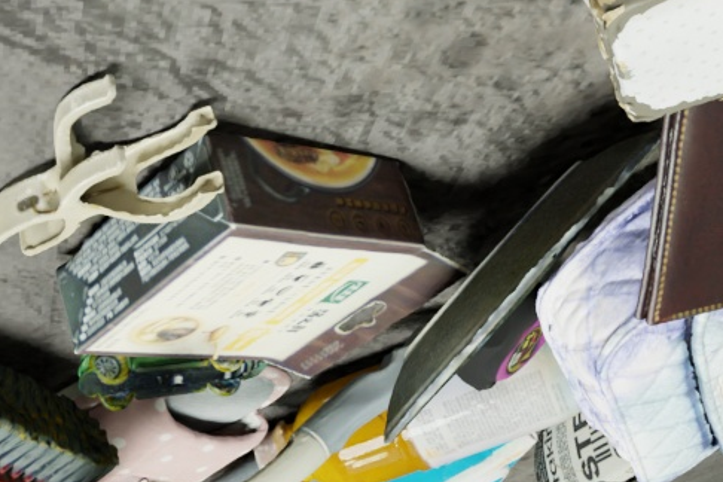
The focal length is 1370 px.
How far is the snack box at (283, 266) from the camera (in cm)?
56.5
